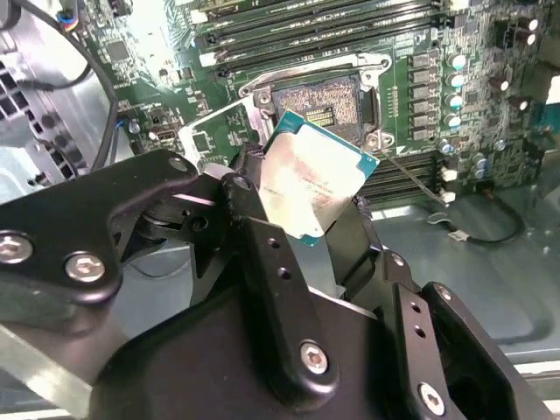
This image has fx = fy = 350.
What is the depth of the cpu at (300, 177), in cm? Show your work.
Real size: about 4.2 cm
Edge pixels: (264, 156), (347, 205)
Size in the image = sqrt((347 - 264)^2 + (205 - 156)^2) = 96 px
Depth = focal length * real size / size in the image = 350 * 4.2 / 96 = 15.3 cm
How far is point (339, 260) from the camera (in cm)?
13.8
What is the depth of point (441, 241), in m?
0.26
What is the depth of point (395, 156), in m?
0.27
